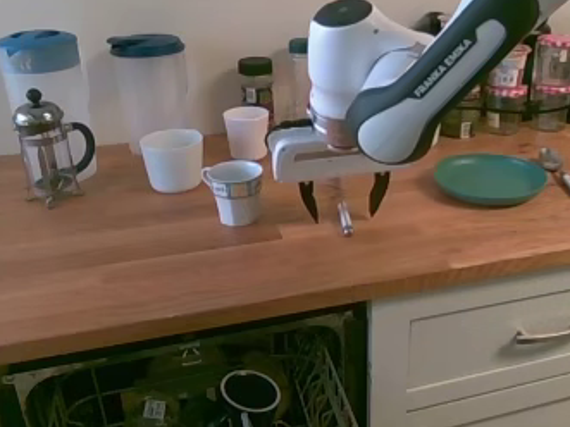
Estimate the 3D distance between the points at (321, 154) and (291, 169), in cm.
4.6
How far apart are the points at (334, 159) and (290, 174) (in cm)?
6.5
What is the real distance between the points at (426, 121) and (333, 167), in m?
0.250
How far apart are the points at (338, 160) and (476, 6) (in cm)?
35.0
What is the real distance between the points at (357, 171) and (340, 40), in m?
0.228
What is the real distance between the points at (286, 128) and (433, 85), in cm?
26.7
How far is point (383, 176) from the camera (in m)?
0.983
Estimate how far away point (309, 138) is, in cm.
90.7
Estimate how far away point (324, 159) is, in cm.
93.2
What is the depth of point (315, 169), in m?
0.943
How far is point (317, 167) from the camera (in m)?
0.941
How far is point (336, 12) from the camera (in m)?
0.795
